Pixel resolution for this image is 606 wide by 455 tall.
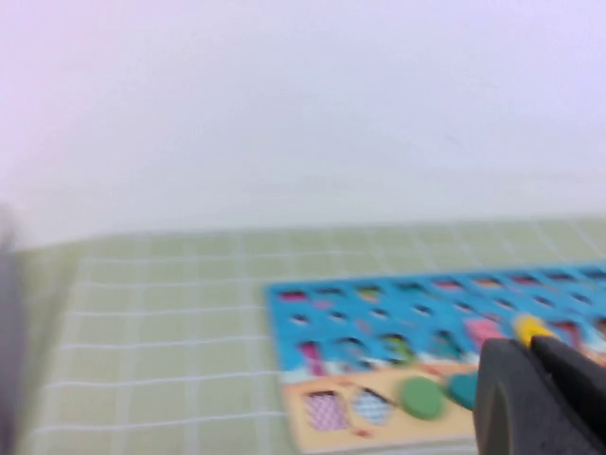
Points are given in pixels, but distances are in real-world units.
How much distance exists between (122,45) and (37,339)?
0.273 m

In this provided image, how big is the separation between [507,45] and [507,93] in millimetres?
49

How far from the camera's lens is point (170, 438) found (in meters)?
0.387

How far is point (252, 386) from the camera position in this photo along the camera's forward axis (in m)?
0.430

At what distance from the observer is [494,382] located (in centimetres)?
10.3

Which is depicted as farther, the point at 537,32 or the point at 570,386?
the point at 537,32

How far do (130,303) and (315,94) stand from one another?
0.875ft

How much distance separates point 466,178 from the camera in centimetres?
64.6

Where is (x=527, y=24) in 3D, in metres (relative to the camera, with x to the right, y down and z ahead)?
(0.219, -0.205, 0.571)

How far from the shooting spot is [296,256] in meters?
0.584

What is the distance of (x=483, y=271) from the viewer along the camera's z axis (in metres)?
0.572

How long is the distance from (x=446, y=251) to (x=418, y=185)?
84 millimetres

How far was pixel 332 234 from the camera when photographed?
2.046 feet

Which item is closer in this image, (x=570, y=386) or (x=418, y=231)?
(x=570, y=386)

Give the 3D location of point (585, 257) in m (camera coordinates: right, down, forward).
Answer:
(0.295, 0.025, 0.612)

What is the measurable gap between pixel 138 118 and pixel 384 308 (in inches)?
11.59

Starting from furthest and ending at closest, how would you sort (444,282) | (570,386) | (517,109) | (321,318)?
(517,109)
(444,282)
(321,318)
(570,386)

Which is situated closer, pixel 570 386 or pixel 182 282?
pixel 570 386

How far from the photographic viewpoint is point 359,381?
0.435 meters

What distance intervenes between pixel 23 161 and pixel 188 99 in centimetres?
17.2

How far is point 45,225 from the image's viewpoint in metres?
0.596

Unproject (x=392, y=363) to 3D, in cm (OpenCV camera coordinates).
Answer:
(6.9, 10.2, 45.3)

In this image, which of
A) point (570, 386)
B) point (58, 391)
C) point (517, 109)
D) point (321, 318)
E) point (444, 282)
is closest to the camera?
point (570, 386)
